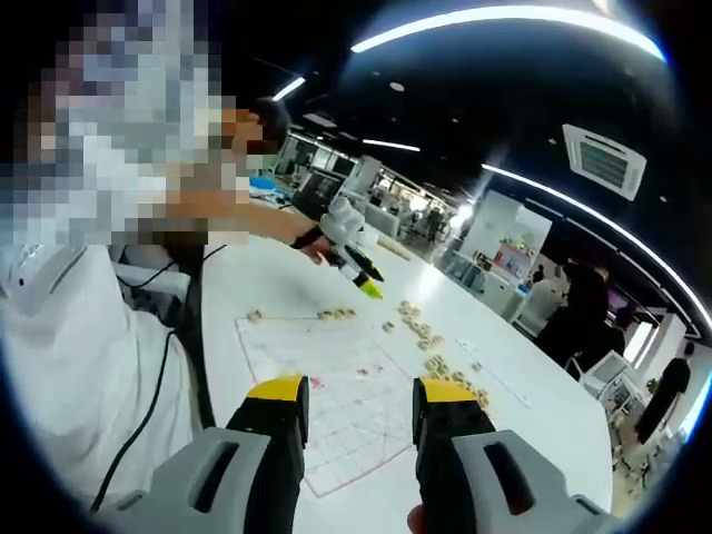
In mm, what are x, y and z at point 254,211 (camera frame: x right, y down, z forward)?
(-197, -107, 400)

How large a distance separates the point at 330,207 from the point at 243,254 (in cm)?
27.3

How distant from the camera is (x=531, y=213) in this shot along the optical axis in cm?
340.4

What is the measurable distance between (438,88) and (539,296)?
9.008ft

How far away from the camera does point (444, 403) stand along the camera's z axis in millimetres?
80

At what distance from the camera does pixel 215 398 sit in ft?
0.641

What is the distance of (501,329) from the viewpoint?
833mm

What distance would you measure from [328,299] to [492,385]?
0.435 metres

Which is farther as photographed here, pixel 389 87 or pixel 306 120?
pixel 306 120

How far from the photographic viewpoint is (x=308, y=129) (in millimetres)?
4736

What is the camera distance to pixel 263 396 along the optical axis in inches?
3.19

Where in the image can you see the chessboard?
[345, 389]

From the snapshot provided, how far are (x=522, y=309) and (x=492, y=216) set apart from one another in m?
3.071

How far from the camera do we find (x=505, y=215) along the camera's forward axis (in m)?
4.304

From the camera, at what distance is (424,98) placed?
256.0 centimetres

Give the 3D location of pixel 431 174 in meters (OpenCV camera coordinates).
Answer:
(1.615, -2.150, 4.844)

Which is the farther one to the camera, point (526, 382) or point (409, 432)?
point (526, 382)

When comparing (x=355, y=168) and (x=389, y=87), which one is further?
(x=355, y=168)
